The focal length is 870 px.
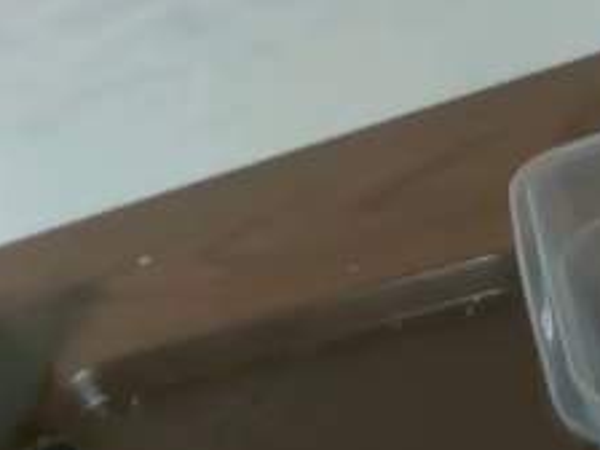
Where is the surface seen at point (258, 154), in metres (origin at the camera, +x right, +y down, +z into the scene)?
(-0.026, -0.052, 0.652)

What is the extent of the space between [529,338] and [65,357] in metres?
0.287

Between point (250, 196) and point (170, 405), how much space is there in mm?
193

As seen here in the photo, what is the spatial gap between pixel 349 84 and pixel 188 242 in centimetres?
15.1

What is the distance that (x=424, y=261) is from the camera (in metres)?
0.467

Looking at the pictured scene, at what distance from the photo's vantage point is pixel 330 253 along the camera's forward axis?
51.3cm

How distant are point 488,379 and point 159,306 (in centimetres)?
23.9

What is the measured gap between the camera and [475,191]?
0.500 m

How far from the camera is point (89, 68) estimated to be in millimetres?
630

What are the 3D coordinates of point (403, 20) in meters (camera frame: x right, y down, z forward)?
(0.070, -0.138, 0.580)

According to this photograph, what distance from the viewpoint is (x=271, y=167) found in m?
0.640

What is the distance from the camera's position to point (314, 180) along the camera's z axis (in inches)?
23.49

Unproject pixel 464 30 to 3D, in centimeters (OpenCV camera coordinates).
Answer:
(11.2, -13.2, 57.8)

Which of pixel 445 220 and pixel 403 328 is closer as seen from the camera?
pixel 403 328

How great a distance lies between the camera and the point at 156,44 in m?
0.613

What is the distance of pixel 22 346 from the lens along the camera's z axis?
530 millimetres

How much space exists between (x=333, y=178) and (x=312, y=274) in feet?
0.340

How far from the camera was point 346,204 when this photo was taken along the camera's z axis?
55.2cm

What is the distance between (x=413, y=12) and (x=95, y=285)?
0.274 m
